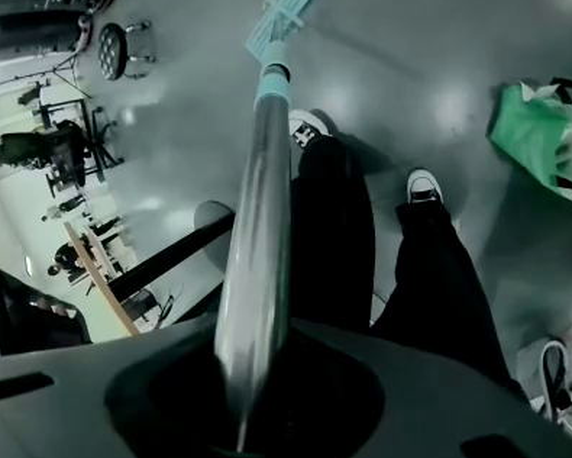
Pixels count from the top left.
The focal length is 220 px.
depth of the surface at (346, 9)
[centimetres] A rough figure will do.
46 cm
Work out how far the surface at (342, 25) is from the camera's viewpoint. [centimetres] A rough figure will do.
50 cm
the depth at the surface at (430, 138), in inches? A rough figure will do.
22 in
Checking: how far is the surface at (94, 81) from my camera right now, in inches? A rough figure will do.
52 in
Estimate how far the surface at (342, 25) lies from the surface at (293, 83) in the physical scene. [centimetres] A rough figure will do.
25 cm
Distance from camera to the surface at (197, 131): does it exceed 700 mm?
yes
